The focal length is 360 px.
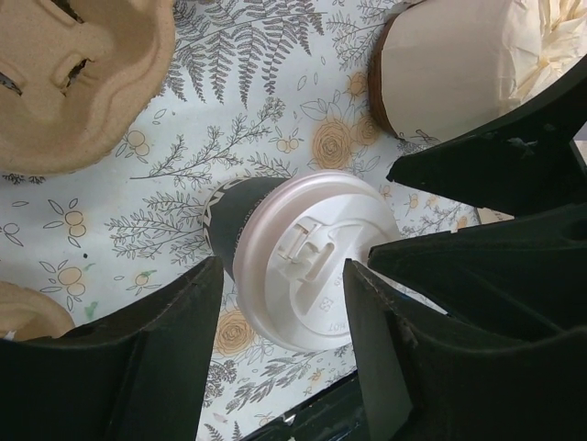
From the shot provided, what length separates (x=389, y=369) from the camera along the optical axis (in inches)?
3.34

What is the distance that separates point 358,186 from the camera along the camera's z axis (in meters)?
0.167

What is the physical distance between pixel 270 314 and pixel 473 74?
0.195 meters

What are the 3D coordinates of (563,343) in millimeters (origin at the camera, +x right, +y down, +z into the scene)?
(29, 12, 37)

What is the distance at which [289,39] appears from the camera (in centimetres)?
26.1

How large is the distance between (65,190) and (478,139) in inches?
9.26

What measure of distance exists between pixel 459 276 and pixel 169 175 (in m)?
0.183

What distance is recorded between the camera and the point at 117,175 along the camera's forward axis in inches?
8.79

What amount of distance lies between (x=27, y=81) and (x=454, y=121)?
25.7cm

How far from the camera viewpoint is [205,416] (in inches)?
11.65

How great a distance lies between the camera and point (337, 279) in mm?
171

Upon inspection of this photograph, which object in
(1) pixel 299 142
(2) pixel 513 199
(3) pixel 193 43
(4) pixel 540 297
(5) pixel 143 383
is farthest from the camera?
(1) pixel 299 142

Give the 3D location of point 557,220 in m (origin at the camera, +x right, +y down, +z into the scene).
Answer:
(0.094, -0.001, 0.123)

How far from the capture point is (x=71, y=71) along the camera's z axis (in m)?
0.178

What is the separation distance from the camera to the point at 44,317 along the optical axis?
18.1 centimetres

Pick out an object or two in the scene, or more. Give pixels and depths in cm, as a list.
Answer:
- white lid (312,259): 16.2 cm

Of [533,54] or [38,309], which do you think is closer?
[38,309]

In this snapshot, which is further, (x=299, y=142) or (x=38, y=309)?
(x=299, y=142)
